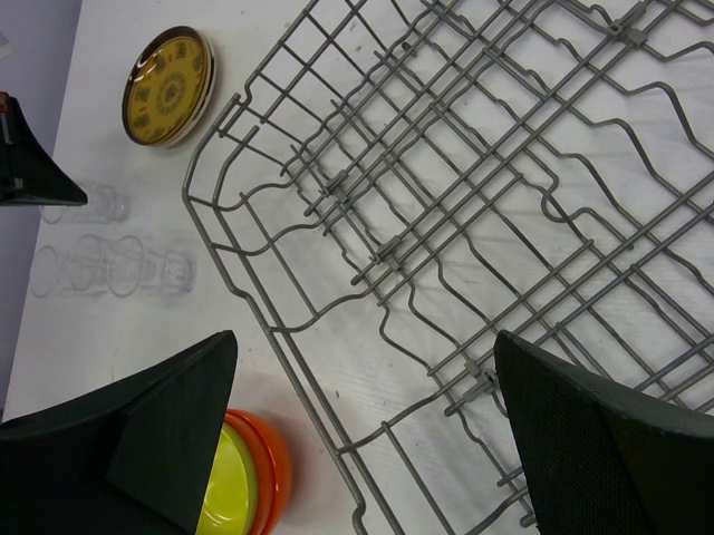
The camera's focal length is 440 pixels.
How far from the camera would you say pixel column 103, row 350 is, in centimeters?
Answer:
55.3cm
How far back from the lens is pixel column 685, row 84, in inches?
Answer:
11.0in
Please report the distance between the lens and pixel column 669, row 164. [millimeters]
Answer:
278mm
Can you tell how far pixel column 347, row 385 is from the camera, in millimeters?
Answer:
373mm
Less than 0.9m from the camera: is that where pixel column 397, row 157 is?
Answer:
yes
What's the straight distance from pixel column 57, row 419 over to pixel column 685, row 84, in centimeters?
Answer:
36.2cm
